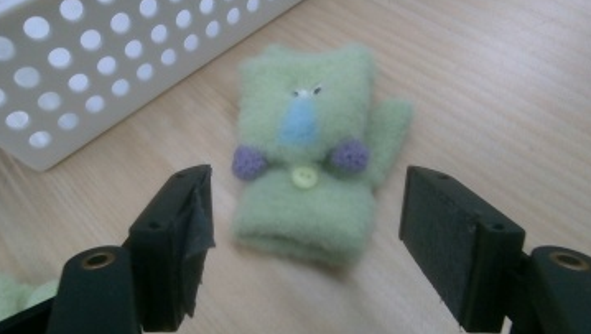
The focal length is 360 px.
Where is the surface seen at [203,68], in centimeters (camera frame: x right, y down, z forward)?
(-5.6, -6.0, 21.2)

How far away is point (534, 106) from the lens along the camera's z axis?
0.630 feet

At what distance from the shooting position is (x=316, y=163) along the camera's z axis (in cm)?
15.6

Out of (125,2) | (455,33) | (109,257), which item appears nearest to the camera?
(109,257)

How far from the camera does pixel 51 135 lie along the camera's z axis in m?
0.165

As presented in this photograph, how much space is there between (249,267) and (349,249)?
4.4cm

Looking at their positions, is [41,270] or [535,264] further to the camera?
[41,270]

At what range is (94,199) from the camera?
0.171m

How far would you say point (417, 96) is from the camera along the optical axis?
0.646 ft

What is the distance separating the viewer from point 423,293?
14.8 cm

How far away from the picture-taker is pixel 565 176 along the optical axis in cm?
17.2

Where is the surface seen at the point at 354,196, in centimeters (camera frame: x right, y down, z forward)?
(2.4, 1.2, 15.0)

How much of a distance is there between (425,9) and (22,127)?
235 mm

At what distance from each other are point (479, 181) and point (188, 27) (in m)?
0.164

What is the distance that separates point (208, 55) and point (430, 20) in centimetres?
13.8

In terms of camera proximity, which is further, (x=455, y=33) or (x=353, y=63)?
(x=455, y=33)

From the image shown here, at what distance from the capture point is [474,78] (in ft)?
0.663

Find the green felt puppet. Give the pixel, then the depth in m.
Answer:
(313, 162), 0.156 m
